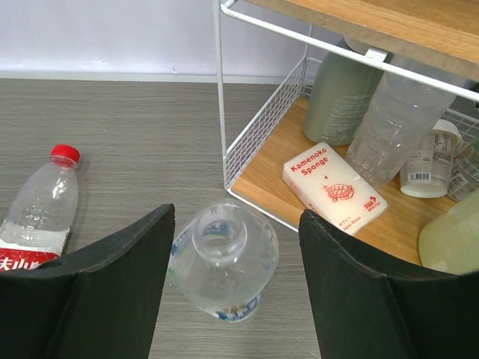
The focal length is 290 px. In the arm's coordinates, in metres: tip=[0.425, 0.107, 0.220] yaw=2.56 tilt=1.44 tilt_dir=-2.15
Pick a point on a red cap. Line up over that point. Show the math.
Red cap: pixel (64, 154)
Going straight down, the gripper lands at: (236, 229)
Gap right in the image ≈ -0.220 m
Gap up in the image ≈ 0.157 m
Image right, in the arm's axes = (cos(yaw), sin(yaw)) = (cos(2.56), sin(2.56)) = (-0.836, 0.549)
Image up, in the arm's axes = (-sin(yaw), cos(yaw)) = (-0.549, -0.836)
Move = gap right × image right + gap up × image up = -0.220 × (-0.836, 0.549) + 0.157 × (-0.549, -0.836) = (0.098, -0.252) m
New position = tip + move = (0.425, 0.107) + (0.098, -0.252) = (0.523, -0.145) m
Distance to move = √(0.098² + (-0.252)²) = 0.270 m
Lined up to begin with (within 0.02 m)? 0.270 ≥ 0.02, so no
